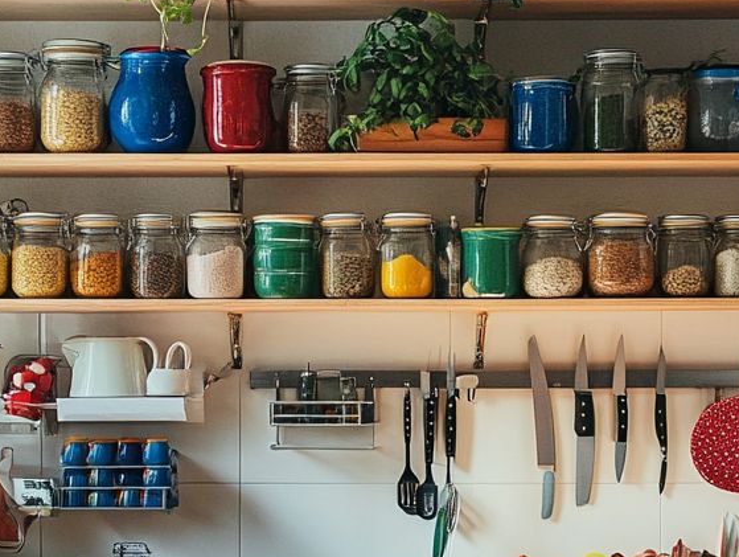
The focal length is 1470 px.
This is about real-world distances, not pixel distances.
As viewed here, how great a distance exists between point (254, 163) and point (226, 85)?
0.16 meters

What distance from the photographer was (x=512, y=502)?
3.05 m

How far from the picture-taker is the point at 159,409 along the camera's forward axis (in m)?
2.84

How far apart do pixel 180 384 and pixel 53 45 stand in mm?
687

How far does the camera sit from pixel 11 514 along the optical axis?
9.41ft

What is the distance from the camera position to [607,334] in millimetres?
3086

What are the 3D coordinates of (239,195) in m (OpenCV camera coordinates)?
(-0.27, -0.17, 3.04)

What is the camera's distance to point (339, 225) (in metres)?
2.83

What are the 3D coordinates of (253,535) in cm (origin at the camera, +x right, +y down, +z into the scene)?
(-24, 54, 305)

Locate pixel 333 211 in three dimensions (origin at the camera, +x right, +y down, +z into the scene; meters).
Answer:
(-0.08, -0.14, 3.13)

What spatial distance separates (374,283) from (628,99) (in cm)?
60

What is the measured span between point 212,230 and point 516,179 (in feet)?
2.21

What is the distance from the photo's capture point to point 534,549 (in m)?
3.04

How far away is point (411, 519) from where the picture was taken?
3048 mm

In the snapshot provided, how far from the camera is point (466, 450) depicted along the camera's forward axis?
3058 mm

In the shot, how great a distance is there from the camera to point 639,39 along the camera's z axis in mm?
3121

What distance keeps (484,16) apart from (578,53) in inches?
10.3

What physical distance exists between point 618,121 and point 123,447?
3.79ft
